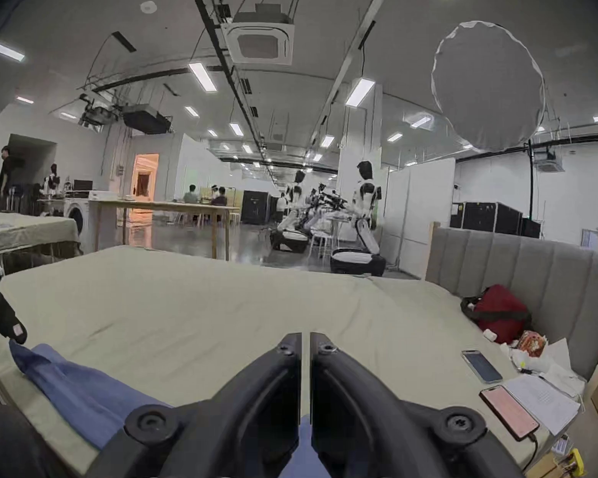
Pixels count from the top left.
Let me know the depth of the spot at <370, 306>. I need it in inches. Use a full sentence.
Seen from the camera, the spot at <370, 306> lies at a depth of 29.8 inches.
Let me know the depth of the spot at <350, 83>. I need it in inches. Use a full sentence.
Seen from the camera, the spot at <350, 83> lies at a depth of 217.6 inches.
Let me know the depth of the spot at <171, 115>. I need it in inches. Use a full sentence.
Seen from the camera, the spot at <171, 115> lies at a depth of 250.9 inches.
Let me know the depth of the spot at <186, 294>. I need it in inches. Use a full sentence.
Seen from the camera, the spot at <186, 294> lies at a depth of 26.2 inches.
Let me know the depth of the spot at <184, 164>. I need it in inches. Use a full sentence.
Seen from the camera, the spot at <184, 164> lies at a depth of 253.6 inches.
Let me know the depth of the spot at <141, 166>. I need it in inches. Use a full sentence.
Seen from the camera, the spot at <141, 166> lies at a depth of 244.1 inches.
